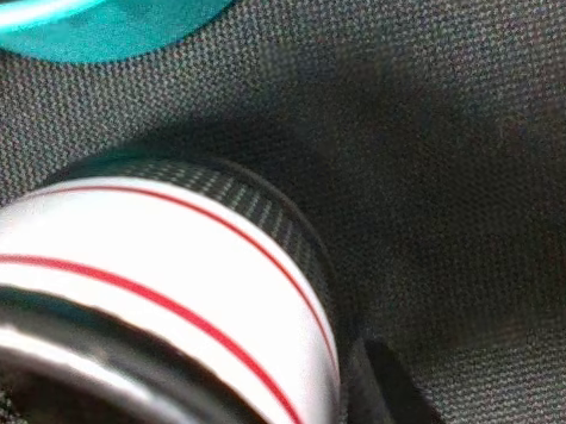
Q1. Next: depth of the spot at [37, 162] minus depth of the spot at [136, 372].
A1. 4.0 inches

